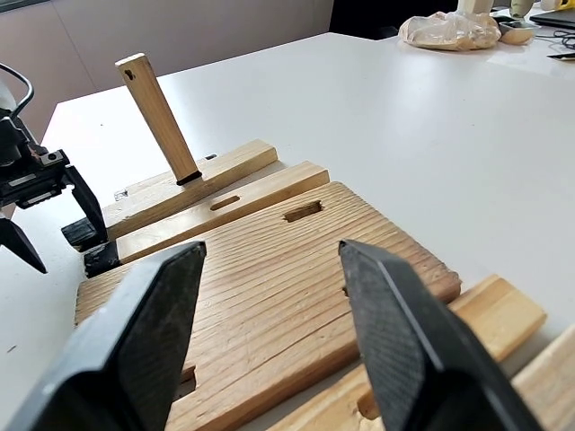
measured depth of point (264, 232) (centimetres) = 21.1
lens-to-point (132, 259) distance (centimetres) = 22.5
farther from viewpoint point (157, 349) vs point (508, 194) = point (508, 194)
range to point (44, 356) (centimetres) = 18.9
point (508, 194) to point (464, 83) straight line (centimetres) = 28.8
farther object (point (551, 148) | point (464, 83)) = point (464, 83)
